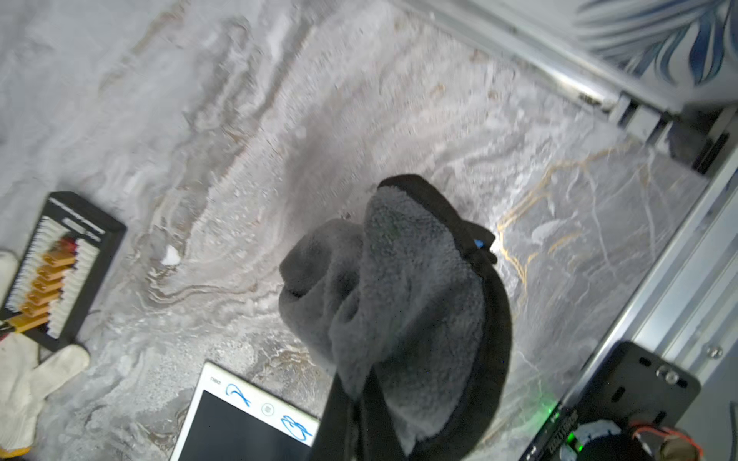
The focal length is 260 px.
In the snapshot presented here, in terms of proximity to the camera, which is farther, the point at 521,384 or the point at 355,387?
the point at 521,384

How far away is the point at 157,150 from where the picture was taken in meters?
0.26

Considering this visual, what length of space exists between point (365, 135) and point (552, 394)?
0.949 ft

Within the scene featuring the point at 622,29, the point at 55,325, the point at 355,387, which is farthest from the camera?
the point at 55,325

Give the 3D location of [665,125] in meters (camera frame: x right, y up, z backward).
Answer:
(0.268, 0.084, -0.227)

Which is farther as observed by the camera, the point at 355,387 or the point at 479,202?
the point at 479,202

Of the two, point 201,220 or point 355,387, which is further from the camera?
point 201,220

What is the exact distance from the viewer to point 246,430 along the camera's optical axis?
0.905 feet

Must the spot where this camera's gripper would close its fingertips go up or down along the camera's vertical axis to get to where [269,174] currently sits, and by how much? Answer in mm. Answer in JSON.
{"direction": "up", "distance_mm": 99}

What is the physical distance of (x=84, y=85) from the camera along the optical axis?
25.7cm

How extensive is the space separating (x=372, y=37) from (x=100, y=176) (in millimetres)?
299

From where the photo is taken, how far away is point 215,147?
0.25 metres

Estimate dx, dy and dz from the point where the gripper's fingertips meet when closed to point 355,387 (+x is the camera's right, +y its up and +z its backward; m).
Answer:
(-0.002, 0.008, 0.020)

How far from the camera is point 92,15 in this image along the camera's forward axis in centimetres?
25.1

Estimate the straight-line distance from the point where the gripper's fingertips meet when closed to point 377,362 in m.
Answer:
0.009

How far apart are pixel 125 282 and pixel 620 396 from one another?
496 millimetres

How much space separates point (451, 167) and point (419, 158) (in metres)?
0.03

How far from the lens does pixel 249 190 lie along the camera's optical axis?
0.25 meters

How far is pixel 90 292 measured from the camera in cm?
26.1

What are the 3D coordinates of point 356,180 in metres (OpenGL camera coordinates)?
(-0.005, 0.042, -0.242)

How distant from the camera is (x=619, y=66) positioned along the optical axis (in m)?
0.23

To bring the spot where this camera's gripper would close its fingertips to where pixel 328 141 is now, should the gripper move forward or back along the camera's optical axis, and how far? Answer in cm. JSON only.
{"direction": "forward", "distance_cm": 14.6}

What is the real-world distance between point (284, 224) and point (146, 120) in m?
0.17

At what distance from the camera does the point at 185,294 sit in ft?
0.87

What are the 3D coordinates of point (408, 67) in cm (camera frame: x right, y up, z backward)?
(4.2, 13.5, -23.3)

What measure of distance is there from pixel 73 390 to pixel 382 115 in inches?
17.07

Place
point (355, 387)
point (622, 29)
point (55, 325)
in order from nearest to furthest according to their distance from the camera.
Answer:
point (355, 387), point (622, 29), point (55, 325)
